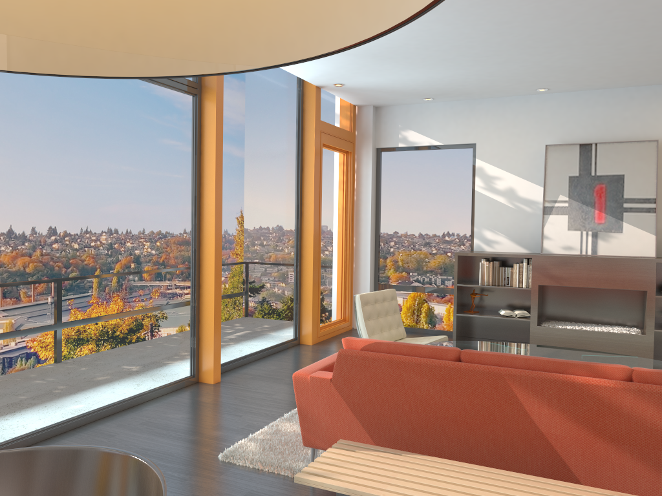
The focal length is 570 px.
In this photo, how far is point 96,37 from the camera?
1.74 feet

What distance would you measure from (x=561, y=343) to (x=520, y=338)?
74 centimetres

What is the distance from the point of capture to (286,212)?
6.74 m

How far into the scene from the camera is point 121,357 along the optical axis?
447 centimetres

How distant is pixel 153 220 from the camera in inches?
187

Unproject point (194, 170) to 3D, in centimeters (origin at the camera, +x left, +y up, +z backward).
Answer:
(124, 66, -519)

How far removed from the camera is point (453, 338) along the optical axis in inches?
276

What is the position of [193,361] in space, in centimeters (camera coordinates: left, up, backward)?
(126, -109, -525)

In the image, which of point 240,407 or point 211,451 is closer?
point 211,451

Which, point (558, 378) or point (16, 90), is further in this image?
point (16, 90)

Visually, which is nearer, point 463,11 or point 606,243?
point 463,11

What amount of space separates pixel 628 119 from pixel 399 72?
111 inches

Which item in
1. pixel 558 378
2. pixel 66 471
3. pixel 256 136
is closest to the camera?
pixel 66 471

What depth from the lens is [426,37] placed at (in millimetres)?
5074

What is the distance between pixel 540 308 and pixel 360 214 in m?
2.76

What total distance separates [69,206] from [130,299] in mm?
922

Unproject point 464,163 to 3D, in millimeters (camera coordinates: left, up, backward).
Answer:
(-1784, 1061, -7662)

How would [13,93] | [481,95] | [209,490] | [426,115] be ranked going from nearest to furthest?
[209,490]
[13,93]
[481,95]
[426,115]

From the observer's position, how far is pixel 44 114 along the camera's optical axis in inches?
150

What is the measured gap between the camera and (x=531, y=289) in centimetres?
661

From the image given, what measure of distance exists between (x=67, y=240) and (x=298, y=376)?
1.98 m

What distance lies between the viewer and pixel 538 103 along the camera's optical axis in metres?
7.18

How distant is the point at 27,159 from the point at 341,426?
260cm
